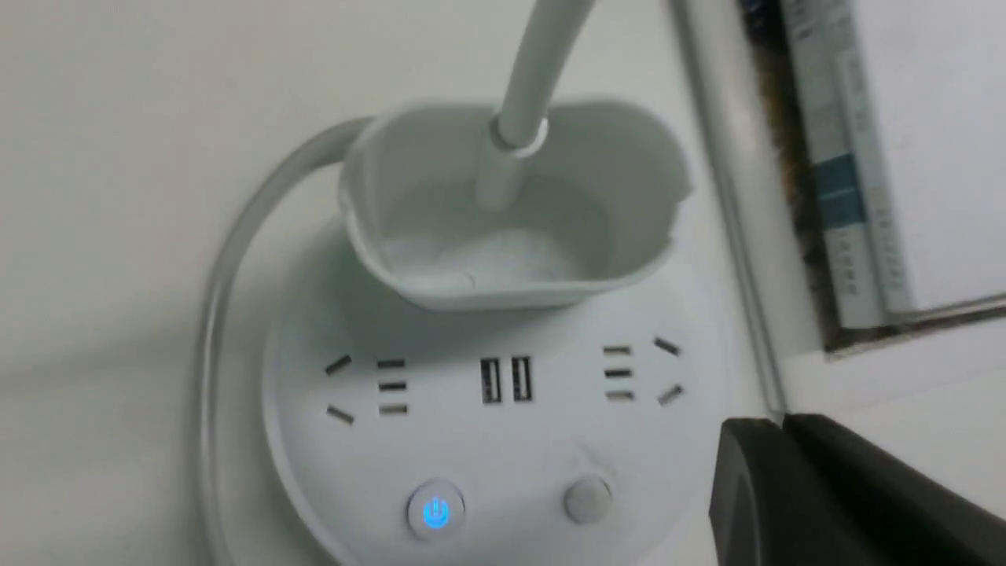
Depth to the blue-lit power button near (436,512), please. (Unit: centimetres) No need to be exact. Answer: 19 cm.
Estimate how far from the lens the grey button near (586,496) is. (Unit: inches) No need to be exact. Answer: 8 in.
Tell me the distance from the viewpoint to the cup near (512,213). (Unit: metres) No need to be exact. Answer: 0.20 m.
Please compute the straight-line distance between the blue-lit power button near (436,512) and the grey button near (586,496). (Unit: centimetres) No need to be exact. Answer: 4 cm.
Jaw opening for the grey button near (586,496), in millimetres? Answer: 13 mm.
